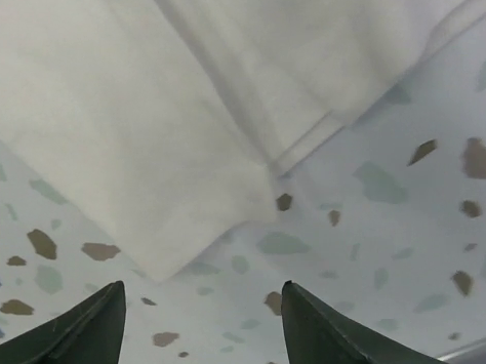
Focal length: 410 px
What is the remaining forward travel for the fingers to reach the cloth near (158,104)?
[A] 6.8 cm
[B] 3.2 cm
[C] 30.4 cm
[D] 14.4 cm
A
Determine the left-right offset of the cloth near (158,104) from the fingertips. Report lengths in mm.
left 18 mm
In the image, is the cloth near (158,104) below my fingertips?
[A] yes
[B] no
B
